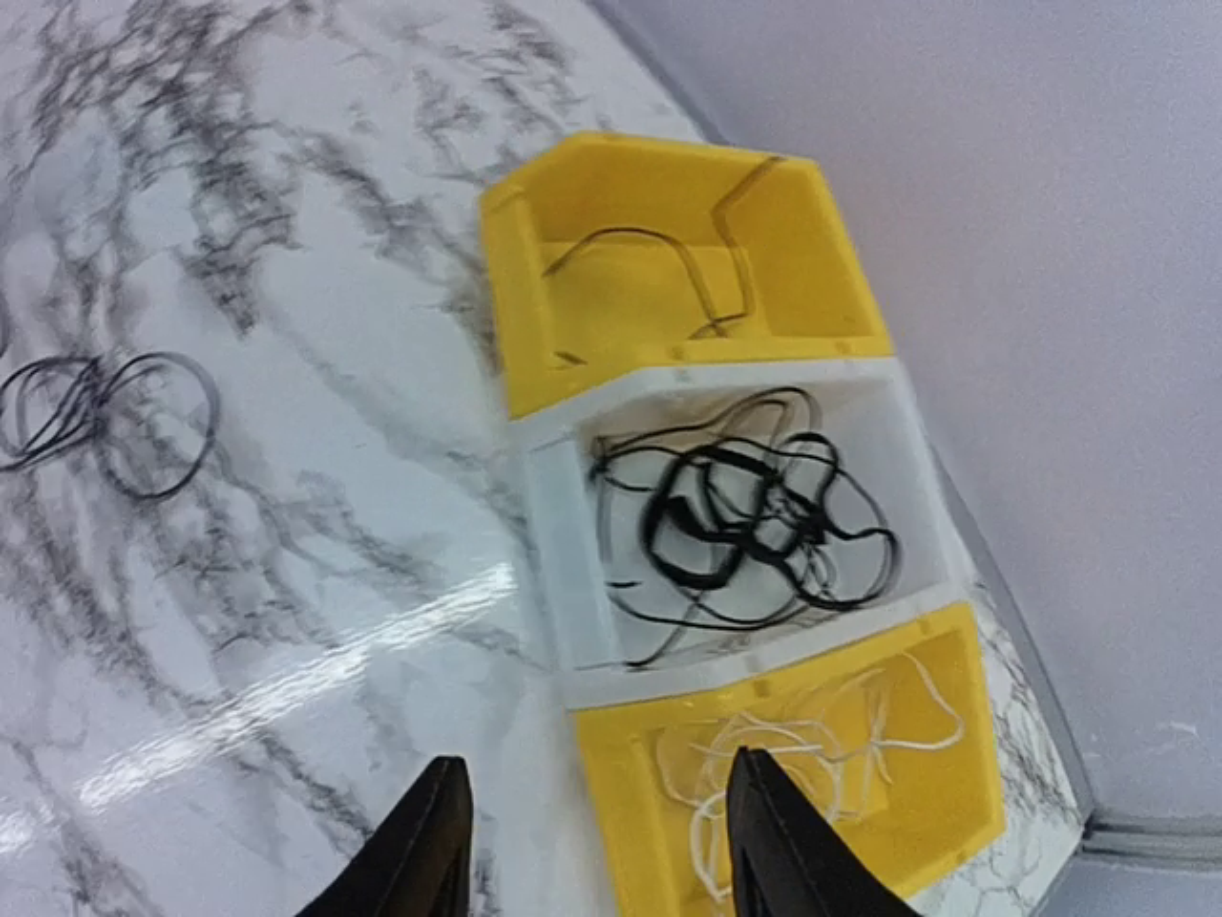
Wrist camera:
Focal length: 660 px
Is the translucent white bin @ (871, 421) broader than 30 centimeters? no
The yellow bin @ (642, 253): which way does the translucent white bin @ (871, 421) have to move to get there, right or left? left
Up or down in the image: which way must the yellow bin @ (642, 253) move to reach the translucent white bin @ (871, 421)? down
